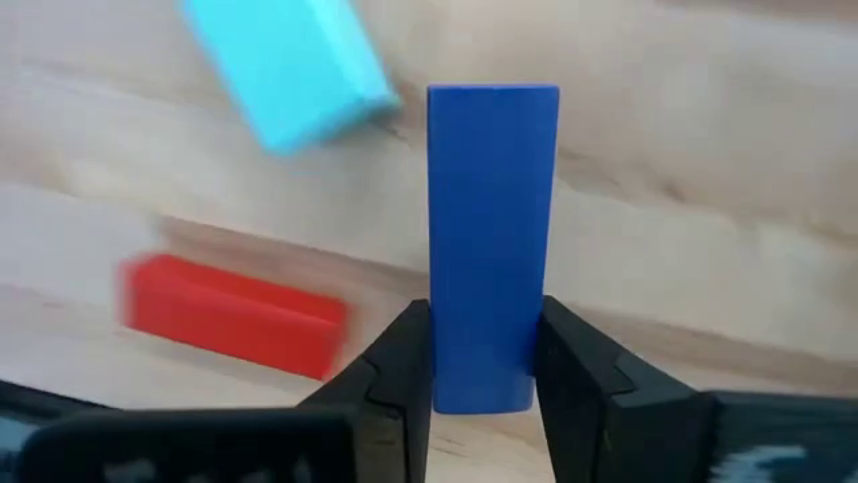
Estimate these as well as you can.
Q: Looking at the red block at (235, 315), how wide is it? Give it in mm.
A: 28 mm
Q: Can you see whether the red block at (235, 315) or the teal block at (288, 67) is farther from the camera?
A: the red block
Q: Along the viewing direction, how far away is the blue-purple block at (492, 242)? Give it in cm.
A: 8.6 cm
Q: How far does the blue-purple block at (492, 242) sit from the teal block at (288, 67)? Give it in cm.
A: 6.1 cm
